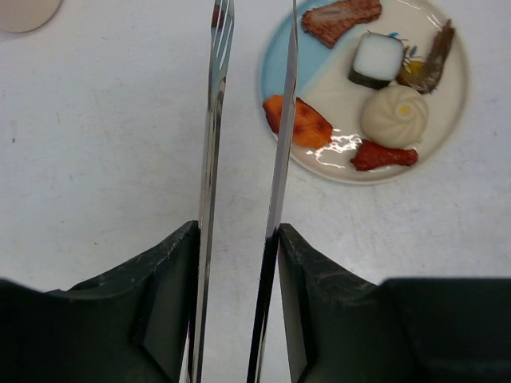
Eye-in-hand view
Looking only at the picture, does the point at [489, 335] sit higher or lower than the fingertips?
lower
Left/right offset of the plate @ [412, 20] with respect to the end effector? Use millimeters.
172 mm to the right
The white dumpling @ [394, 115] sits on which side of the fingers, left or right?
right
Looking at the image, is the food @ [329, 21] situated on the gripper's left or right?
right
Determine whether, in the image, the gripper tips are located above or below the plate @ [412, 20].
below
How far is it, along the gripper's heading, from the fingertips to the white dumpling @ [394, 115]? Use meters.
~0.152 m
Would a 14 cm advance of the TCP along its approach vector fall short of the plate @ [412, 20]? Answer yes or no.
yes
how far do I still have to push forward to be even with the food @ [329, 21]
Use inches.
~10.1 in
